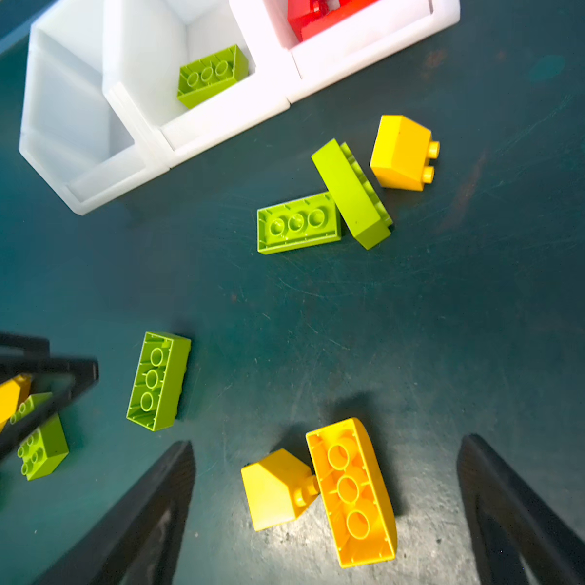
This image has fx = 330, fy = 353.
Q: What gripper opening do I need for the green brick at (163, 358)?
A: Approximately 0.038 m
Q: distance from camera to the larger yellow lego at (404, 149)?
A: Approximately 0.202 m
